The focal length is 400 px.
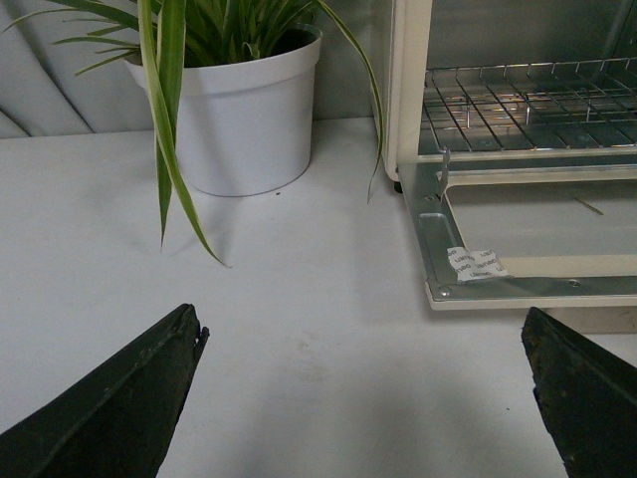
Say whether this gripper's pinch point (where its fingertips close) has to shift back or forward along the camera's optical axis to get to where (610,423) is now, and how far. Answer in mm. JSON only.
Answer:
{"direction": "back", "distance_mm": 30}

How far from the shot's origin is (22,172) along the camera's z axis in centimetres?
48.2

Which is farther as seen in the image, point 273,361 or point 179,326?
point 273,361

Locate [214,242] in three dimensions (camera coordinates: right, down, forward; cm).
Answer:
(-9.0, -0.2, 34.7)

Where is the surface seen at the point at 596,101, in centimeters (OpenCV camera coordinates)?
(29.1, -15.0, 41.1)

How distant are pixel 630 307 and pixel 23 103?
2.233ft

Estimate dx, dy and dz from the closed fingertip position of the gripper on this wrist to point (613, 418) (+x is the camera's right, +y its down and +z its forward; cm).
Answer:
(4.3, 1.3, -3.1)

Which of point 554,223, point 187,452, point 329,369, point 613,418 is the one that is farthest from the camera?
point 554,223

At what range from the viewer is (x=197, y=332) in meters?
0.100

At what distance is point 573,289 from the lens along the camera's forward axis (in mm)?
216

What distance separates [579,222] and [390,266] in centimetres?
17.1

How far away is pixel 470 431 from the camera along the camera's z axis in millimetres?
202

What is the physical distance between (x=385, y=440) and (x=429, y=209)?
0.520 feet

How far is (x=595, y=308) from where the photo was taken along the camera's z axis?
0.222 m

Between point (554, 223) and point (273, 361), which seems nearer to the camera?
point (273, 361)

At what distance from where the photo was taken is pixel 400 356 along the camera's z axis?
0.242 meters

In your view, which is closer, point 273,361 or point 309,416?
point 309,416

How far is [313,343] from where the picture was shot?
0.832 feet

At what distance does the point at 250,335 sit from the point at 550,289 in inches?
7.18

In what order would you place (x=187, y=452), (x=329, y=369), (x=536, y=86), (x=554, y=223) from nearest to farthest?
(x=187, y=452), (x=329, y=369), (x=554, y=223), (x=536, y=86)

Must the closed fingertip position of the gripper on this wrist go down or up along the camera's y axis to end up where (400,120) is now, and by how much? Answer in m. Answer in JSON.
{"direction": "up", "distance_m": 0.118}

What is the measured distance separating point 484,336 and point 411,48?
8.01 inches

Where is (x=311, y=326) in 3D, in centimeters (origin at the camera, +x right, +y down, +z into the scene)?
(-0.5, 5.4, 26.5)

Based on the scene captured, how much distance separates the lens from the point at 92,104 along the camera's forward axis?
0.527 meters

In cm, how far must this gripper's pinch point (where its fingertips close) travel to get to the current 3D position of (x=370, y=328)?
16.4

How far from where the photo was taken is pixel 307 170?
1.433ft

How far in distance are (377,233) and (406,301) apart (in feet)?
0.269
